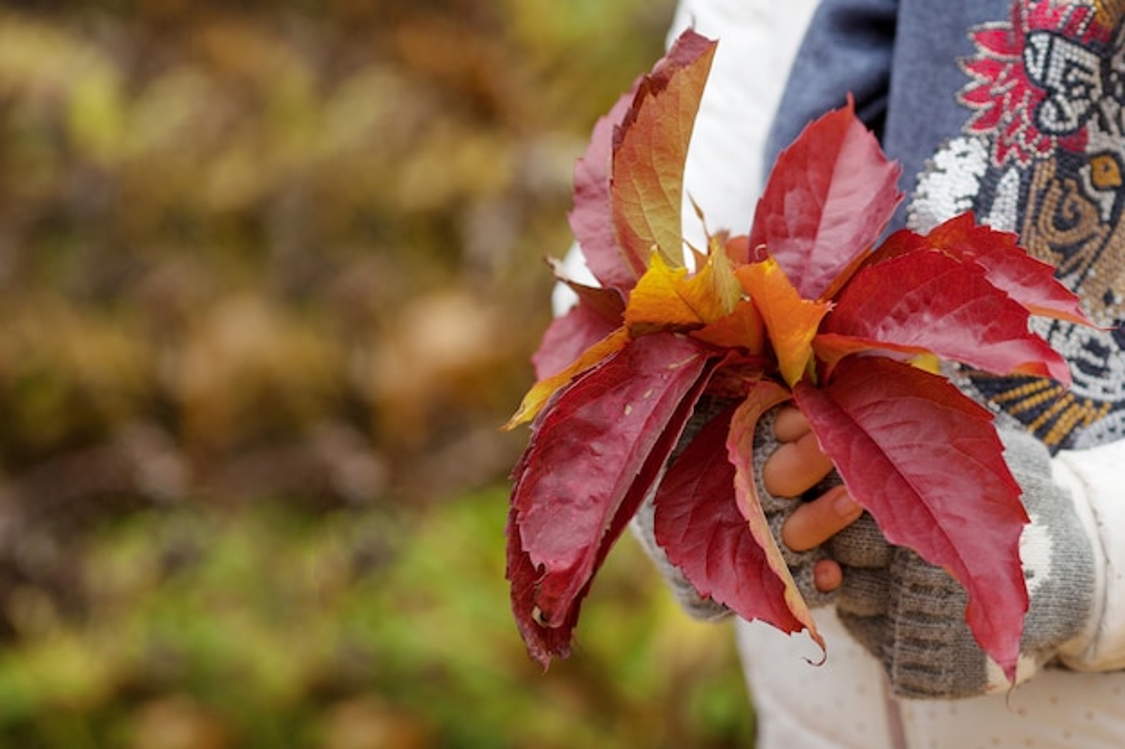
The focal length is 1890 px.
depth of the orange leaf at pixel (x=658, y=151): 680 millimeters
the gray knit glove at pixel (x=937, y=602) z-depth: 716 millimeters
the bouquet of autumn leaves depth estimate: 699 millimeters
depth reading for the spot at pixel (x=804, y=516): 718 millimeters
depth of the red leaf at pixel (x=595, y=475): 650 millimeters
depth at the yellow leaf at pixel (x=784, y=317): 664 millimeters
